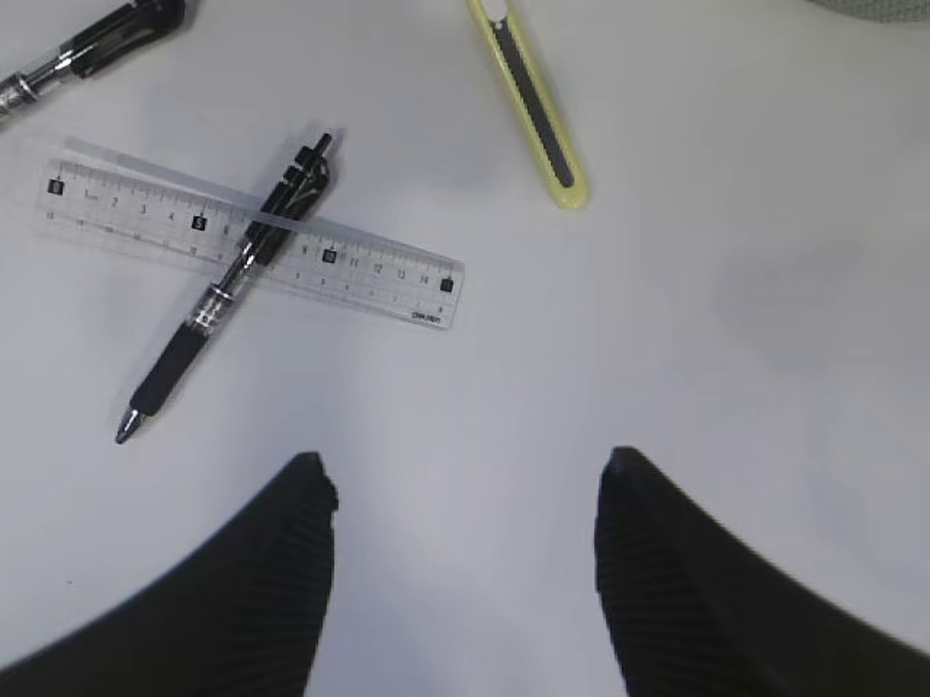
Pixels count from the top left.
Before approaching the ruler at (x=98, y=206), how far must I move horizontally and vertically to be lined up, in mm? Answer in a sentence.
Answer:
Getting the TCP in line with the ruler at (x=98, y=206) takes 131 millimetres left and 2 millimetres up.
What up/down adjustment of the end effector, in its own frame, centers it on the pen at (x=44, y=79), in mm? Answer in a sentence.
Answer:
In the gripper's frame, the pen at (x=44, y=79) sits relative to its pointing line, up or down, at 44 millimetres up.
How far to the side of the end effector does the pen at (x=44, y=79) lie, in mm? Answer in a sentence.
Answer:
The left-right offset of the pen at (x=44, y=79) with respect to the end effector is 153 millimetres left.
How far away along the pointing direction is the pen at (x=44, y=79) from the gripper fingertips, in mm? Answer in a sentence.
Answer:
The fingertips would draw even with the pen at (x=44, y=79) after a forward move of 189 millimetres.
